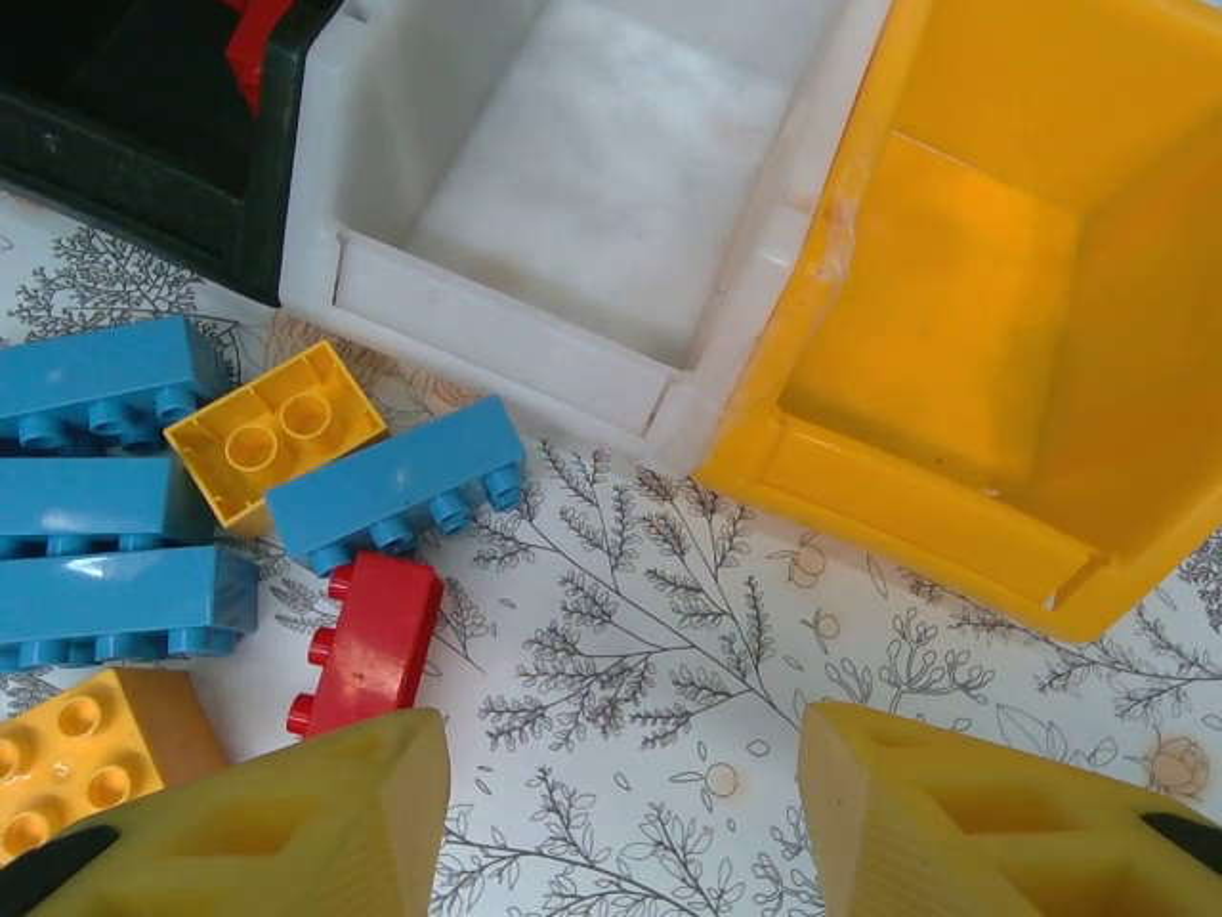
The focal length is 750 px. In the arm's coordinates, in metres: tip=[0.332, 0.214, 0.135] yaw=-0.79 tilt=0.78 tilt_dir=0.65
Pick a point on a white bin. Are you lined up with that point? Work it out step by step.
White bin: pixel (554, 201)
Spot straight below the gripper: (566, 730)
Error right in the image ≈ -0.005 m
Error up in the image ≈ 0.168 m
Image right, in the arm's axes = (cos(yaw), sin(yaw)) = (cos(-0.79), sin(-0.79)) = (0.704, -0.710)
Image up, in the arm's axes = (-sin(yaw), cos(yaw)) = (0.710, 0.704)
Move = error right × image right + error up × image up = -0.005 × (0.704, -0.710) + 0.168 × (0.710, 0.704) = (0.116, 0.122) m
Goal = tip + move = (0.332, 0.214) + (0.116, 0.122) = (0.448, 0.336) m
Length of the move = √(0.116² + 0.122²) = 0.168 m
Lined up (within 0.02 m)? 0.168 ≥ 0.02, so no
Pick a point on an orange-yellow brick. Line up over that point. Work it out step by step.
Orange-yellow brick: pixel (125, 736)
Spot straight below the gripper: (566, 730)
Error right in the image ≈ -0.096 m
Error up in the image ≈ 0.001 m
Image right, in the arm's axes = (cos(yaw), sin(yaw)) = (cos(-0.79), sin(-0.79)) = (0.704, -0.710)
Image up, in the arm's axes = (-sin(yaw), cos(yaw)) = (0.710, 0.704)
Move = error right × image right + error up × image up = -0.096 × (0.704, -0.710) + 0.001 × (0.710, 0.704) = (-0.067, 0.069) m
Goal = tip + move = (0.332, 0.214) + (-0.067, 0.069) = (0.265, 0.283) m
Length of the move = √((-0.067)² + 0.069²) = 0.096 m
Lined up before moving (within 0.02 m)? 0.096 ≥ 0.02, so no
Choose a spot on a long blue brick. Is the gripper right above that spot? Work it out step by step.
Long blue brick: pixel (422, 478)
Spot straight below the gripper: (566, 730)
Error right in the image ≈ -0.038 m
Error up in the image ≈ 0.062 m
Image right, in the arm's axes = (cos(yaw), sin(yaw)) = (cos(-0.79), sin(-0.79)) = (0.704, -0.710)
Image up, in the arm's axes = (-sin(yaw), cos(yaw)) = (0.710, 0.704)
Move = error right × image right + error up × image up = -0.038 × (0.704, -0.710) + 0.062 × (0.710, 0.704) = (0.017, 0.071) m
Goal = tip + move = (0.332, 0.214) + (0.017, 0.071) = (0.349, 0.285) m
Length of the move = √(0.017² + 0.071²) = 0.073 m
Lined up (within 0.02 m)? 0.073 ≥ 0.02, so no
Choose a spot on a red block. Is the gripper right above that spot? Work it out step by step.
Red block: pixel (371, 658)
Spot straight below the gripper: (566, 730)
Error right in the image ≈ -0.048 m
Error up in the image ≈ 0.018 m
Image right, in the arm's axes = (cos(yaw), sin(yaw)) = (cos(-0.79), sin(-0.79)) = (0.704, -0.710)
Image up, in the arm's axes = (-sin(yaw), cos(yaw)) = (0.710, 0.704)
Move = error right × image right + error up × image up = -0.048 × (0.704, -0.710) + 0.018 × (0.710, 0.704) = (-0.021, 0.047) m
Goal = tip + move = (0.332, 0.214) + (-0.021, 0.047) = (0.311, 0.261) m
Length of the move = √((-0.021)² + 0.047²) = 0.051 m
Lined up (within 0.02 m)? 0.051 ≥ 0.02, so no
